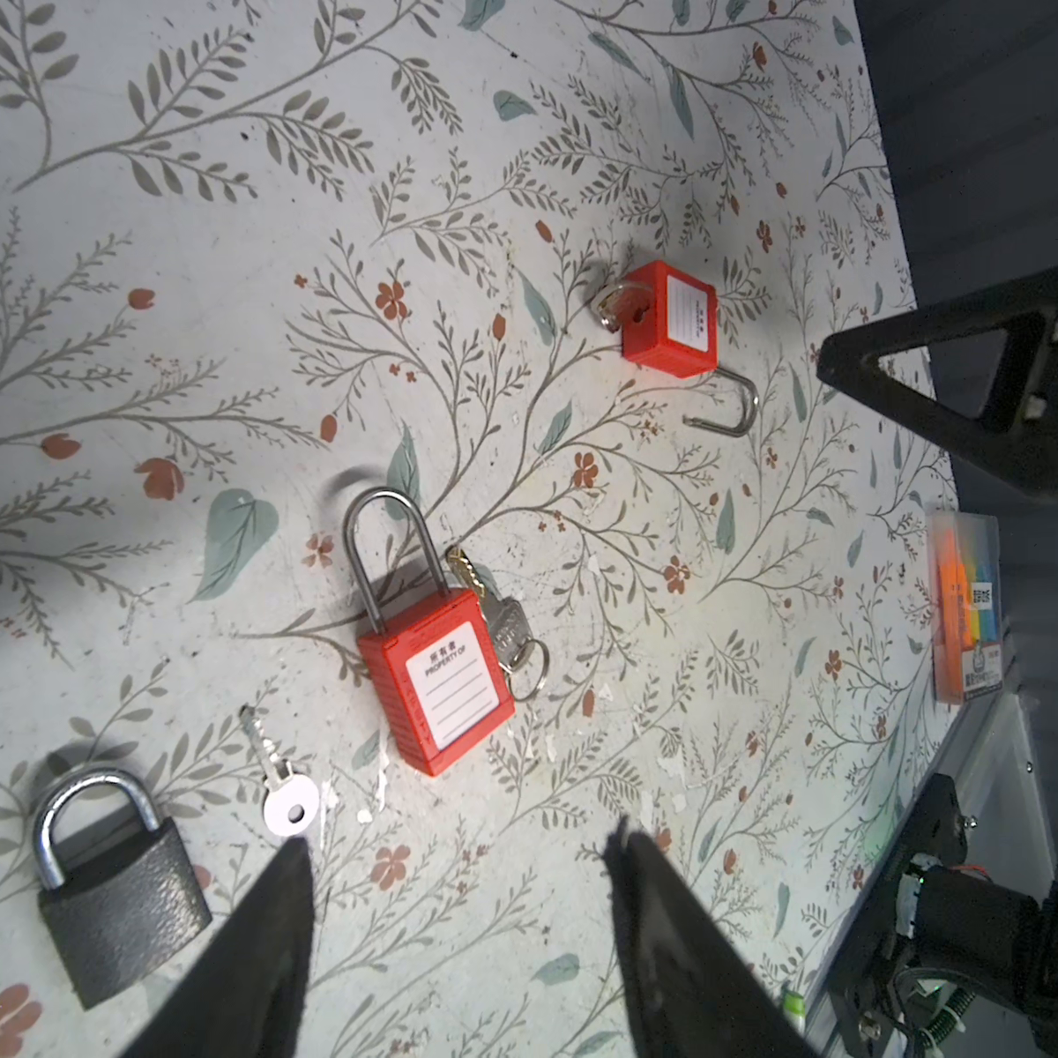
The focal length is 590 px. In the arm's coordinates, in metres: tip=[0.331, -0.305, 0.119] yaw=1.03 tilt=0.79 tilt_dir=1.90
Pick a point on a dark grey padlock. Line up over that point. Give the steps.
Dark grey padlock: at (124, 909)
Where the gripper would land: (268, 745)
Gap right in the picture ≈ -0.037 m
Gap up in the picture ≈ -0.030 m
Picture right, in the arm's axes = (cos(yaw), sin(yaw)) = (cos(1.03), sin(1.03)) = (0.515, 0.857)
Picture up, in the arm's axes = (-sin(yaw), cos(yaw)) = (-0.857, 0.515)
Move = gap right × picture right + gap up × picture up = -0.037 × (0.515, 0.857) + (-0.030) × (-0.857, 0.515) = (0.007, -0.047) m
Target = tip + move = (0.331, -0.305) + (0.007, -0.047) = (0.338, -0.352) m
Length of the move = √(0.007² + (-0.047)²) = 0.048 m
Lined up to begin with (within 0.02 m)? 0.048 ≥ 0.02, so no
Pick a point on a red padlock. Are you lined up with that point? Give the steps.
Red padlock: at (430, 659)
Where the gripper would land: (268, 745)
Gap right in the picture ≈ 0.045 m
Gap up in the picture ≈ 0.024 m
Picture right, in the arm's axes = (cos(yaw), sin(yaw)) = (cos(1.03), sin(1.03)) = (0.515, 0.857)
Picture up, in the arm's axes = (-sin(yaw), cos(yaw)) = (-0.857, 0.515)
Move = gap right × picture right + gap up × picture up = 0.045 × (0.515, 0.857) + 0.024 × (-0.857, 0.515) = (0.003, 0.051) m
Target = tip + move = (0.331, -0.305) + (0.003, 0.051) = (0.334, -0.254) m
Length of the move = √(0.003² + 0.051²) = 0.051 m
Lined up (within 0.02 m)? 0.051 ≥ 0.02, so no
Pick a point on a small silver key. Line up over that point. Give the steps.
Small silver key: at (506, 619)
Where the gripper would land: (268, 745)
Gap right in the picture ≈ 0.090 m
Gap up in the picture ≈ 0.034 m
Picture right, in the arm's axes = (cos(yaw), sin(yaw)) = (cos(1.03), sin(1.03)) = (0.515, 0.857)
Picture up, in the arm's axes = (-sin(yaw), cos(yaw)) = (-0.857, 0.515)
Move = gap right × picture right + gap up × picture up = 0.090 × (0.515, 0.857) + 0.034 × (-0.857, 0.515) = (0.017, 0.095) m
Target = tip + move = (0.331, -0.305) + (0.017, 0.095) = (0.348, -0.210) m
Length of the move = √(0.017² + 0.095²) = 0.097 m
Lined up to begin with (within 0.02 m)? 0.097 ≥ 0.02, so no
